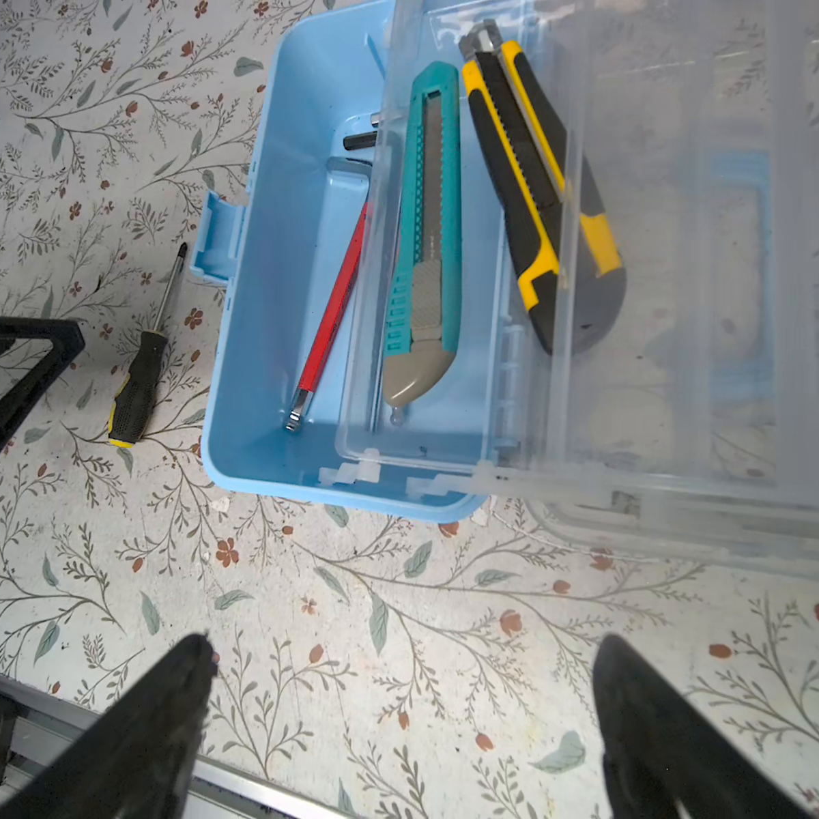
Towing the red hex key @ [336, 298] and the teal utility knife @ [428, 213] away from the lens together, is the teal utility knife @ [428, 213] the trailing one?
yes

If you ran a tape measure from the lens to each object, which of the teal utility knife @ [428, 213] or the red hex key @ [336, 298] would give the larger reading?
the red hex key

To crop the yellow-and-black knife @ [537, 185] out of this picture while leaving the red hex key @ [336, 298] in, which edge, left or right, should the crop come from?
right

